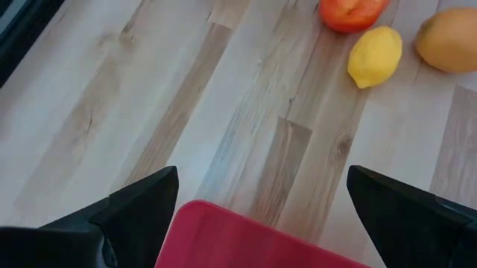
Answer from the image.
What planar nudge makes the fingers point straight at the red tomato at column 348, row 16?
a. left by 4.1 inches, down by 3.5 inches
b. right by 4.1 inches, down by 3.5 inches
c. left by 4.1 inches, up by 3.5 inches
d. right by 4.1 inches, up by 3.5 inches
d
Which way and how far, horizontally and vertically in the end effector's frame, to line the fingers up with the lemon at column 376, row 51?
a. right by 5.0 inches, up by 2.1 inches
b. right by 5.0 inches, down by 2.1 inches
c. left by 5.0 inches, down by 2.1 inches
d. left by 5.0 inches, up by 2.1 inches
a
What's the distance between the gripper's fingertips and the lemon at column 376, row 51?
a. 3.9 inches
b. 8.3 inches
b
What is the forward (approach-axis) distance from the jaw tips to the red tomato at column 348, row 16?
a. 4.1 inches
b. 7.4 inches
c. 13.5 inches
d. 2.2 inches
b
